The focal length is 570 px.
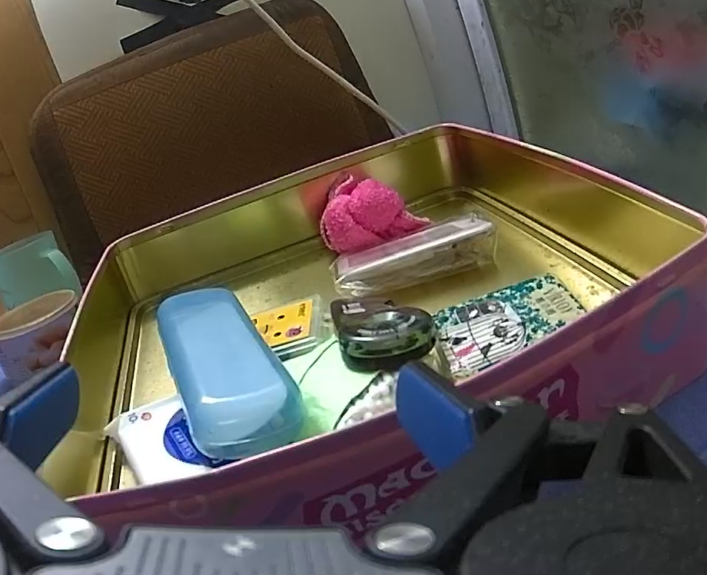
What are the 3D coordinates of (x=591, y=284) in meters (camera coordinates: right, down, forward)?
(0.139, 0.001, 0.313)

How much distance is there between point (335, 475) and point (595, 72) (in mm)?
454

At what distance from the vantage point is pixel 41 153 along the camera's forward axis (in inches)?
20.61

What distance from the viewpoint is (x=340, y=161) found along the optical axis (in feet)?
1.50

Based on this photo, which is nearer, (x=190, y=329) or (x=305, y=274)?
(x=190, y=329)

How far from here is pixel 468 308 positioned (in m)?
0.29

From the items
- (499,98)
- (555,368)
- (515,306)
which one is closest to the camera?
(555,368)

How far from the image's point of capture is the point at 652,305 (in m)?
0.20

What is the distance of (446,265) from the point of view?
37.0 centimetres

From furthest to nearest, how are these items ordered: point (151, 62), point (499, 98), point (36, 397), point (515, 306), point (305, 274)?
1. point (499, 98)
2. point (151, 62)
3. point (305, 274)
4. point (515, 306)
5. point (36, 397)

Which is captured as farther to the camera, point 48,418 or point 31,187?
point 31,187

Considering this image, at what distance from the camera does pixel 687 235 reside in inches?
9.01

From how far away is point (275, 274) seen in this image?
17.61 inches

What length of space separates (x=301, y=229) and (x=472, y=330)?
228 mm

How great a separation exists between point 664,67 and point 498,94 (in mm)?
245

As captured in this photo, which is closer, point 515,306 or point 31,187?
point 515,306

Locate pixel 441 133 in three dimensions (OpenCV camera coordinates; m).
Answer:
(0.075, -0.123, 0.456)

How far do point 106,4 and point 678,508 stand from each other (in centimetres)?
62.9

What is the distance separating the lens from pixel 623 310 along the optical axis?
0.19 m

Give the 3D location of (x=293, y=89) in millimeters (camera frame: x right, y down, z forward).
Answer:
(-58, -206, 576)

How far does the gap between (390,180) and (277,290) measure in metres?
0.13

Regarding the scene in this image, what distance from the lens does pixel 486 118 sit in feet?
2.18

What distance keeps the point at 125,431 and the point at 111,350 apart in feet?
0.31
